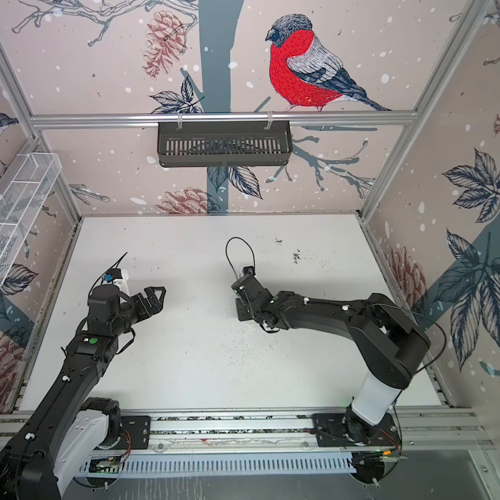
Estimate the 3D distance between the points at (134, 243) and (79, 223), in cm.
30.0
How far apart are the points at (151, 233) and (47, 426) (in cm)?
83.0
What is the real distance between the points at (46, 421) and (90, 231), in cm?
86.9
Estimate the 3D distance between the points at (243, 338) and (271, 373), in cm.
12.2
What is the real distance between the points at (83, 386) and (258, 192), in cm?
91.3
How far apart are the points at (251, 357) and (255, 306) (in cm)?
22.9
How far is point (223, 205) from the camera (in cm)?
127.0
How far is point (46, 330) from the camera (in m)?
0.942
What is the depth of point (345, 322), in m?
0.517
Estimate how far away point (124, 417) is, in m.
0.766
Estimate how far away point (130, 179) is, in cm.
116.6
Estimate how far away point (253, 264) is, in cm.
84.0
